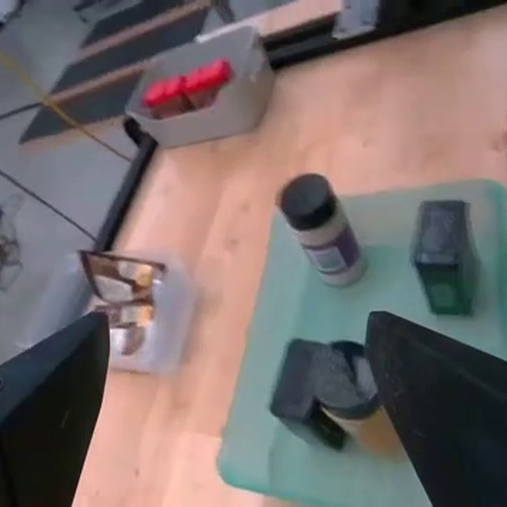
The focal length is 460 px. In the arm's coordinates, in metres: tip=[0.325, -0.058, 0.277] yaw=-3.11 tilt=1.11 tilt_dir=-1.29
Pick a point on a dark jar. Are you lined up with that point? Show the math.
Dark jar: at (334, 397)
Going straight down, the gripper lands: below the image
Error right in the image ≈ -0.010 m
Error up in the image ≈ 0.057 m
Image right, in the arm's axes = (cos(yaw), sin(yaw)) = (cos(-3.11), sin(-3.11)) = (-1.000, -0.032)
Image up, in the arm's axes = (-sin(yaw), cos(yaw)) = (0.032, -1.000)
Move = error right × image right + error up × image up = -0.010 × (-1.000, -0.032) + 0.057 × (0.032, -1.000) = (0.012, -0.057) m
New position = tip + move = (0.325, -0.058) + (0.012, -0.057) = (0.337, -0.115) m
Length of the move = √(0.012² + (-0.057)²) = 0.058 m
Lined up (within 0.02 m)? 0.058 ≥ 0.02, so no
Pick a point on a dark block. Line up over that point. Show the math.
Dark block: at (442, 254)
Going straight down, the gripper lands: below the image
Error right in the image ≈ 0.080 m
Error up in the image ≈ 0.148 m
Image right, in the arm's axes = (cos(yaw), sin(yaw)) = (cos(-3.11), sin(-3.11)) = (-1.000, -0.032)
Image up, in the arm's axes = (-sin(yaw), cos(yaw)) = (0.032, -1.000)
Move = error right × image right + error up × image up = 0.080 × (-1.000, -0.032) + 0.148 × (0.032, -1.000) = (-0.075, -0.151) m
New position = tip + move = (0.325, -0.058) + (-0.075, -0.151) = (0.250, -0.209) m
Length of the move = √((-0.075)² + (-0.151)²) = 0.169 m
Already lined up (within 0.02 m)? 0.169 ≥ 0.02, so no
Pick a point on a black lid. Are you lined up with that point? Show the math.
Black lid: at (317, 220)
Going straight down, the gripper lands: below the image
Error right in the image ≈ 0.005 m
Error up in the image ≈ 0.200 m
Image right, in the arm's axes = (cos(yaw), sin(yaw)) = (cos(-3.11), sin(-3.11)) = (-1.000, -0.032)
Image up, in the arm's axes = (-sin(yaw), cos(yaw)) = (0.032, -1.000)
Move = error right × image right + error up × image up = 0.005 × (-1.000, -0.032) + 0.200 × (0.032, -1.000) = (0.001, -0.200) m
New position = tip + move = (0.325, -0.058) + (0.001, -0.200) = (0.326, -0.258) m
Length of the move = √(0.001² + (-0.200)²) = 0.200 m
Lined up (within 0.02 m)? 0.200 ≥ 0.02, so no
